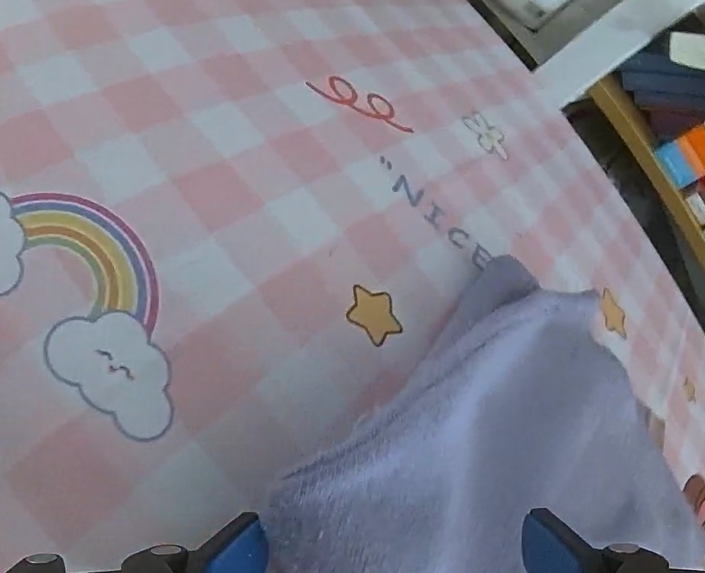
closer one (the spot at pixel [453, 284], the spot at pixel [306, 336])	The spot at pixel [306, 336]
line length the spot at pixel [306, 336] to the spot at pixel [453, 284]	8.7 cm
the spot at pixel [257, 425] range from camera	17.1 cm
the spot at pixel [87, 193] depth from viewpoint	17.5 cm
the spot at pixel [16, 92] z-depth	17.6 cm
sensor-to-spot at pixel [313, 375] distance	19.2 cm
